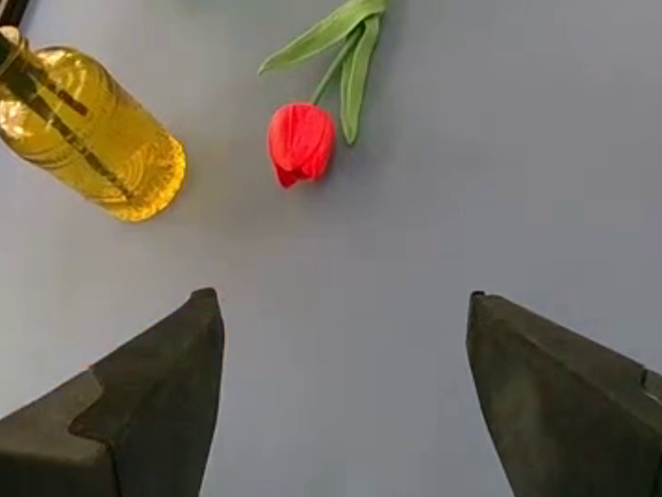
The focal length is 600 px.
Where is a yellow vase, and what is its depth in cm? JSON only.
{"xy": [75, 125], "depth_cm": 30.1}
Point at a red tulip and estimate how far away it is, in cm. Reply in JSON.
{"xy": [301, 136], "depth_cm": 31.3}
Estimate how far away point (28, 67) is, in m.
0.279
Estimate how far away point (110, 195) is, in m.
0.338
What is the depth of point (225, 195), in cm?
35.1
